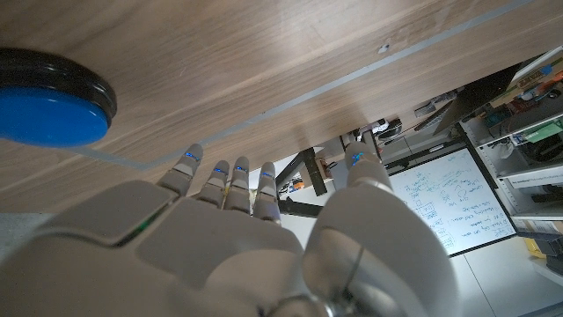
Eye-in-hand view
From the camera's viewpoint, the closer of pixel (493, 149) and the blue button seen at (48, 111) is the blue button seen at (48, 111).
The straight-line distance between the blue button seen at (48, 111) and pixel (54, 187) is 0.244m.
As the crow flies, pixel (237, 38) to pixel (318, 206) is 0.667m.
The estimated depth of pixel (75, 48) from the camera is 0.147m.
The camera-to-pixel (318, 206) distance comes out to 0.762m.
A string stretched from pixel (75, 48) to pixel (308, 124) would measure 0.337m.
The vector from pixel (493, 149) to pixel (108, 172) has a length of 2.582m.
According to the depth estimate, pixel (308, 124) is 0.405m from the camera.
